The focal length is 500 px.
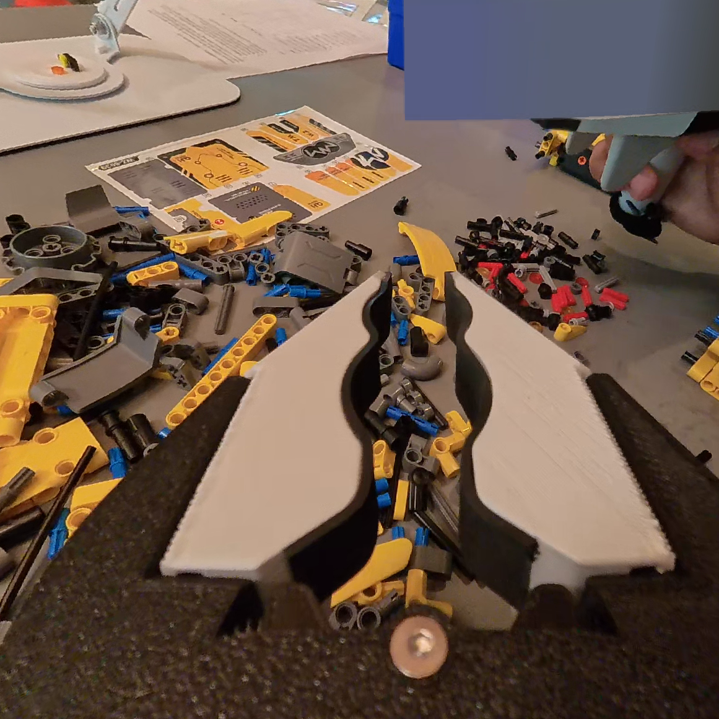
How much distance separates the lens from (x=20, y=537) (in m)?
0.181

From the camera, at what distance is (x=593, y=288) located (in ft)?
1.000

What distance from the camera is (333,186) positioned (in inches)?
13.90

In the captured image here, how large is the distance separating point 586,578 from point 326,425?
4.5cm

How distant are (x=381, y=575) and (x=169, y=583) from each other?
0.117 meters

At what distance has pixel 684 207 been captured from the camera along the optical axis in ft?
0.907

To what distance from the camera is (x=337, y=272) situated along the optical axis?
0.887 feet

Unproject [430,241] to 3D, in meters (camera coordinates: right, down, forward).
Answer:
(0.045, -0.071, 0.291)

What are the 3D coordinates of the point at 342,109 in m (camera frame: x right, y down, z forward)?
(-0.012, -0.228, 0.444)

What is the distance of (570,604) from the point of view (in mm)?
58

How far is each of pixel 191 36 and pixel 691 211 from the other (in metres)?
0.500

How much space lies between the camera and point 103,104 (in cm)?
38.5

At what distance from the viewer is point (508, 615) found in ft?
0.569

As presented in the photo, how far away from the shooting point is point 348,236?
0.314 meters

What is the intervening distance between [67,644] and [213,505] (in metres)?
0.021

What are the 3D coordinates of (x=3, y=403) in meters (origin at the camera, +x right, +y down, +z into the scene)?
(-0.124, 0.015, 0.198)
